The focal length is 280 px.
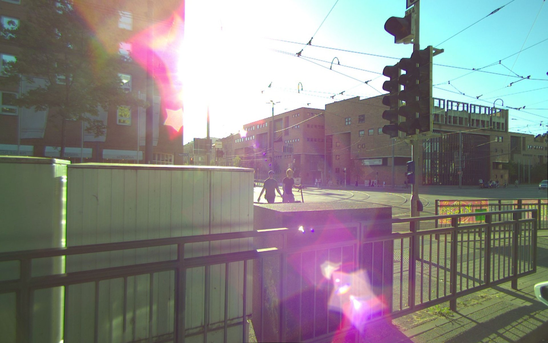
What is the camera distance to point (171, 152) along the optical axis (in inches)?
1166

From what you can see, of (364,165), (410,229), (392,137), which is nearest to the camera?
(392,137)

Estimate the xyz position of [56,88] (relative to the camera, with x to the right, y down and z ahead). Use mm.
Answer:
(-8865, -3306, 11364)

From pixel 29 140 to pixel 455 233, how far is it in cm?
2844

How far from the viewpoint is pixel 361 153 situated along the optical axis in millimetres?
68302

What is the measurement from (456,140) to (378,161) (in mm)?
19149

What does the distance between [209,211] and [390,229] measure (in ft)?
24.4

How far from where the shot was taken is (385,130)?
5.35 metres

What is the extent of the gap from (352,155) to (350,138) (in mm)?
8207

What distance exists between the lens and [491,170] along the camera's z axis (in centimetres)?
7465

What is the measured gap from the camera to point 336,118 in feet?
244

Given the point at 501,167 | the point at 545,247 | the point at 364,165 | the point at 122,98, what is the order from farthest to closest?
the point at 501,167, the point at 364,165, the point at 122,98, the point at 545,247

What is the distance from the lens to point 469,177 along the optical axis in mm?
66696

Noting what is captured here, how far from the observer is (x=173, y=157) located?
27241 millimetres

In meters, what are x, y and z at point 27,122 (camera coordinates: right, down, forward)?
(-16.30, -3.20, 18.45)

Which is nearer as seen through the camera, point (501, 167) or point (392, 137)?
point (392, 137)

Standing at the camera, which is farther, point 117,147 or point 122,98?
point 117,147

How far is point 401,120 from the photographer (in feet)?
16.3

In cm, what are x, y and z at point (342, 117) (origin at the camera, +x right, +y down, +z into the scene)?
(1706, -1390, 7280)

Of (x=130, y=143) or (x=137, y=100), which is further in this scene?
(x=130, y=143)

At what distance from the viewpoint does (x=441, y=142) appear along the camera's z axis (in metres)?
65.0

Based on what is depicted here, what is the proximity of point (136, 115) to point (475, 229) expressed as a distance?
72.3 ft

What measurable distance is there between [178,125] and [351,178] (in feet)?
170
